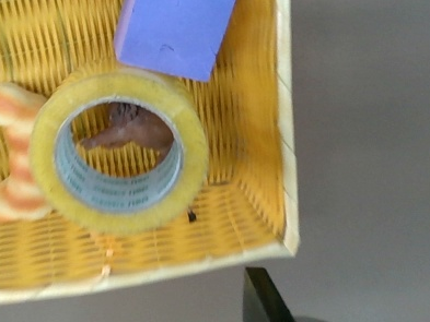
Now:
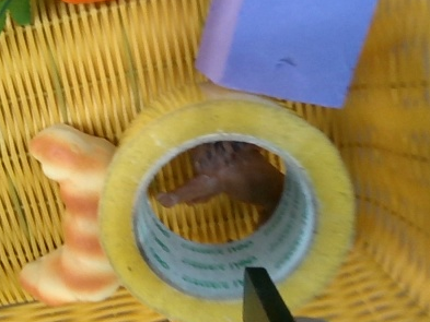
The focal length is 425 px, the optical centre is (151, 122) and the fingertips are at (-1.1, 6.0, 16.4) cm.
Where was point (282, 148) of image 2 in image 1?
[158, 109]
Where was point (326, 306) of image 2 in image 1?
[205, 225]
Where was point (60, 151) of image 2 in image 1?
[6, 103]
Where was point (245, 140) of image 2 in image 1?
[132, 102]
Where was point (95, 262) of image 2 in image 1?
[31, 188]
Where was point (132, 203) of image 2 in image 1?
[53, 144]
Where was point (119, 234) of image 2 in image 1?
[43, 165]
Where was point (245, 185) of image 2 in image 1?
[146, 135]
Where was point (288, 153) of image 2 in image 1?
[162, 112]
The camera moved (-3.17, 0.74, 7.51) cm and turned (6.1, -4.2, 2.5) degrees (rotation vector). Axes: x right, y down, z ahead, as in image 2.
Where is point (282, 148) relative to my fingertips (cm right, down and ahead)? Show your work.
Match in image 1: (158, 109)
Lens distortion: small
Corrected for the turn = (158, 109) rotated by (-6.1, 4.2, -2.5) degrees = (190, 153)
Parallax in x = 190 - 282 = -92 px
Pixels from centre = 190 - 151 = 39 px
Depth = (focal length * move right - pixels from centre * move ahead) / parallax = (425 * (-3.17) - 39 * 7.51) / (-92) = (-1347.25 - 292.89) / (-92) = -1640.14 / (-92) = 17.8 cm
Right of the camera = (x - centre x) * depth / focal length = (282 - 151) * 17.8 / 425 = 5.5 cm
Down from the camera = (y - centre y) * depth / focal length = (148 - 122) * 17.8 / 425 = 1.1 cm
From the fingertips = (right, down, depth) - fingertips = (5.5, 1.1, 17.8) - (-1.1, 6.0, 16.4) = (6.6, -4.9, 1.4) cm
Between the fingers? no
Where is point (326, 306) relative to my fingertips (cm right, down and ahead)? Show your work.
Match in image 1: (205, 225)
Lens distortion: small
Corrected for the turn = (205, 225) rotated by (-6.1, 4.2, -2.5) degrees = (245, 273)
Parallax in x = 245 - 326 = -81 px
Pixels from centre = 245 - 151 = 94 px
Depth = (focal length * move right - pixels from centre * move ahead) / parallax = (425 * (-3.17) - 94 * 7.51) / (-81) = (-1347.25 - 705.94) / (-81) = -2053.19 / (-81) = 25.3 cm
Right of the camera ~ 10.6 cm
Down from the camera ~ 11.1 cm
From the fingertips = (right, down, depth) - fingertips = (10.6, 11.1, 25.3) - (-1.1, 6.0, 16.4) = (11.7, 5.1, 8.9) cm
Between the fingers? no
